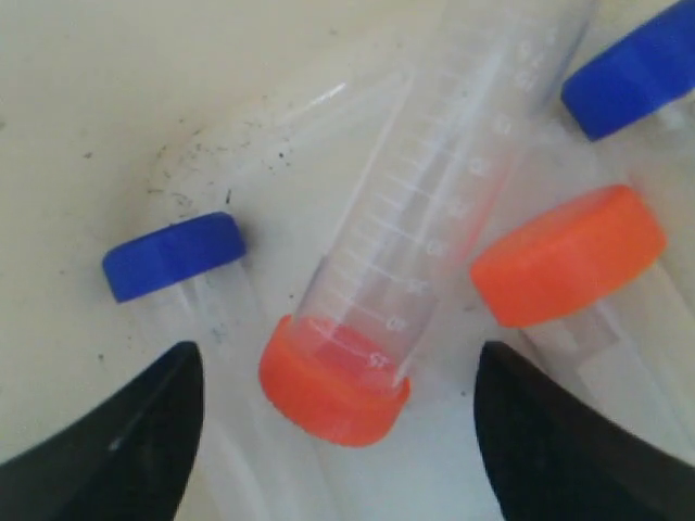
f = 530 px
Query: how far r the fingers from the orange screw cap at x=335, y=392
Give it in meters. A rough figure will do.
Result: 0.01
